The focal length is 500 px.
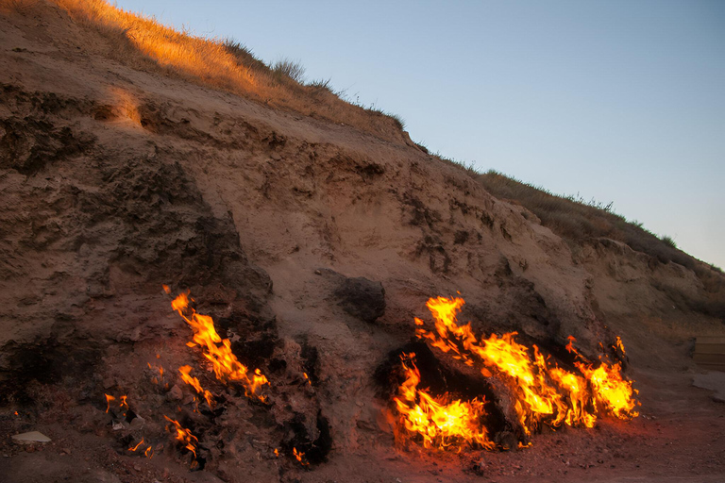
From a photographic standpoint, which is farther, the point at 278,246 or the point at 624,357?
the point at 624,357

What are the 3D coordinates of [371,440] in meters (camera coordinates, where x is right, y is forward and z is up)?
(0.10, 5.40, -2.15)

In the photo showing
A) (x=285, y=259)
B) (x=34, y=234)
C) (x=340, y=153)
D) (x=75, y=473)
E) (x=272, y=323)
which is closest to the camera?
(x=75, y=473)

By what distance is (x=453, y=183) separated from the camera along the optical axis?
9.09 meters

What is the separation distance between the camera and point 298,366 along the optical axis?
5.20m

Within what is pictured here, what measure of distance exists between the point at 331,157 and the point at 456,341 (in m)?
3.34

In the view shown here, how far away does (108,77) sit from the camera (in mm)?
6219

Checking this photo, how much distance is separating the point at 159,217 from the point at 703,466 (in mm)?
6643

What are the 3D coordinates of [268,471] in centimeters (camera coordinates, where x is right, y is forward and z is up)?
(-83, 440, -203)

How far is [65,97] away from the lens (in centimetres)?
528

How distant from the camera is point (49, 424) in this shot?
3775 mm

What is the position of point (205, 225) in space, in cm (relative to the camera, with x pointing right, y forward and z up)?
(-168, 532, 17)

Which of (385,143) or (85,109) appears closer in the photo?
(85,109)

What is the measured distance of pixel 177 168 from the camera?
548cm

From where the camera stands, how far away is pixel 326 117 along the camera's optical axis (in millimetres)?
9219

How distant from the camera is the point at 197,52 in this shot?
29.5 ft

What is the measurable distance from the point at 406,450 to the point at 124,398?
3026 mm

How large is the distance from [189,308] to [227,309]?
389 mm

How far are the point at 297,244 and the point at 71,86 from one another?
3.14 metres

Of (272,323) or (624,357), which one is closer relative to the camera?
(272,323)

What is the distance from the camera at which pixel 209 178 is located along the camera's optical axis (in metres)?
6.27

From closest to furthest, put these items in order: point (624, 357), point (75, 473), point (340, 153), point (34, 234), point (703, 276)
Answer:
point (75, 473) < point (34, 234) < point (340, 153) < point (624, 357) < point (703, 276)

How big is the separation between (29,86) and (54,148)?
0.78 m
